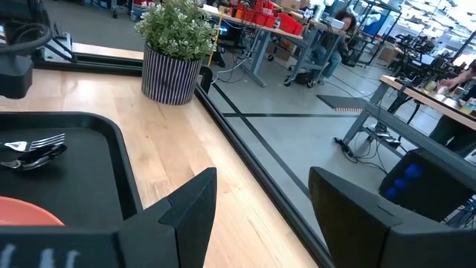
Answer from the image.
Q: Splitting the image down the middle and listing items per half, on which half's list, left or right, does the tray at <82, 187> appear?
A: left
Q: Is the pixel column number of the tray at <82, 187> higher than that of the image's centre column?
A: no
